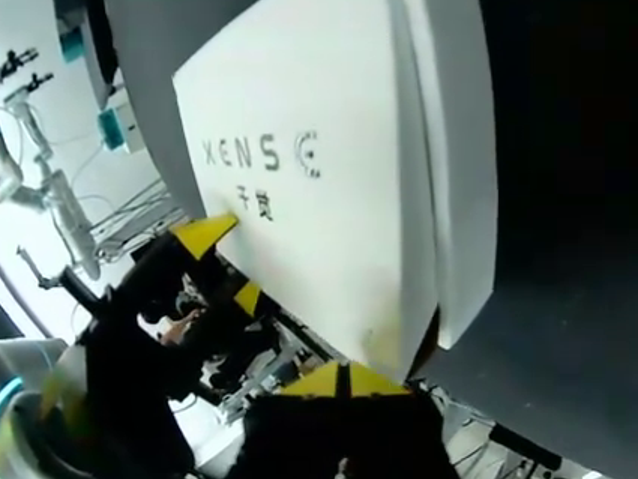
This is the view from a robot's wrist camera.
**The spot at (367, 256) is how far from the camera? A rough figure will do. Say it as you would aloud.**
Ninety-eight millimetres.

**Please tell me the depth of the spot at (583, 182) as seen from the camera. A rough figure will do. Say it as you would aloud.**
Seventy-six millimetres.

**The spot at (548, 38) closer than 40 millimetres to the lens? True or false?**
False.

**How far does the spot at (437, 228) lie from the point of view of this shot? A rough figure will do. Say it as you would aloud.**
Eighty-eight millimetres.

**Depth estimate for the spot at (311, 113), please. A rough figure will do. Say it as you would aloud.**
Ninety-one millimetres.

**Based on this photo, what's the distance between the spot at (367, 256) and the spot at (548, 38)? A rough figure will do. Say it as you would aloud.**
Ninety-three millimetres.

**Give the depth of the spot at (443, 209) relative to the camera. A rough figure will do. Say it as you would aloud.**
Eighty-four millimetres.

